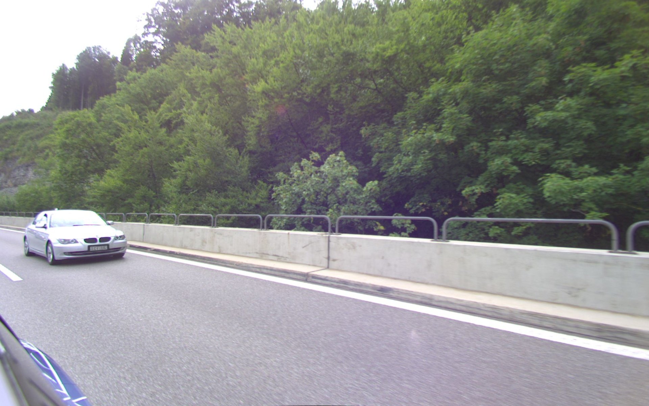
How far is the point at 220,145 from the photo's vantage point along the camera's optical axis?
52.9 feet

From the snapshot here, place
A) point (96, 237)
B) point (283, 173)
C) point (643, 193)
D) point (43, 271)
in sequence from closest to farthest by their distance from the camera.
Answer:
point (643, 193)
point (43, 271)
point (96, 237)
point (283, 173)

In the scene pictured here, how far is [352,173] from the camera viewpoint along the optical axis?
30.0ft

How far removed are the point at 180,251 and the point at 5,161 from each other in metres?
95.3

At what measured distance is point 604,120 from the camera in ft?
22.3

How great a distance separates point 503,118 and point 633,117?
2.93 meters

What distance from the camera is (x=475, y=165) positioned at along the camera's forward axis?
9.65m

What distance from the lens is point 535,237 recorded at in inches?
314

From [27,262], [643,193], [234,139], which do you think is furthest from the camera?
[234,139]

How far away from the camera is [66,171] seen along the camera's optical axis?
3652 cm

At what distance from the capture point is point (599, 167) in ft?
21.0

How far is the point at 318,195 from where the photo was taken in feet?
34.3

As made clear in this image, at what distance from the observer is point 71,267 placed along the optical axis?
8.76 meters

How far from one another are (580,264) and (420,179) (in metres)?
5.24

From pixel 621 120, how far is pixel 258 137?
12.7 meters

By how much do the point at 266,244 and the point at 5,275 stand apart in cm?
600

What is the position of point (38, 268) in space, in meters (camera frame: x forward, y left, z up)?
(8.70, 7.26, -1.66)

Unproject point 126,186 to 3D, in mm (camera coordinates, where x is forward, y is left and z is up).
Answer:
(23132, 13225, 1042)

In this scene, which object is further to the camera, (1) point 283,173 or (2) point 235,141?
(2) point 235,141

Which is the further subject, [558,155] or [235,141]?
[235,141]

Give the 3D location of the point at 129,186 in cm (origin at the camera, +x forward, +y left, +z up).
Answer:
(2370, 1333, 106)

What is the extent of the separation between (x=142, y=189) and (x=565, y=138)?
74.5 feet
